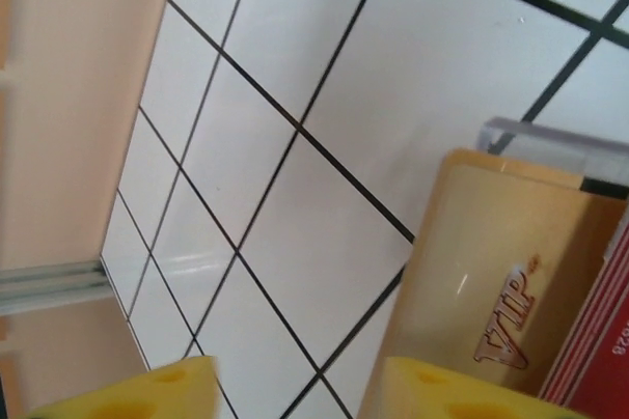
- To get the tan card at (484, 297) over to the red card at (598, 338), would it have to go right or left in the image?
- Right
- As seen in this image, should the gripper go down or up to line up with the red card at (598, 338)?
- Up
- robot gripper, avoid the tan card at (484, 297): which vertical image direction?
- Down
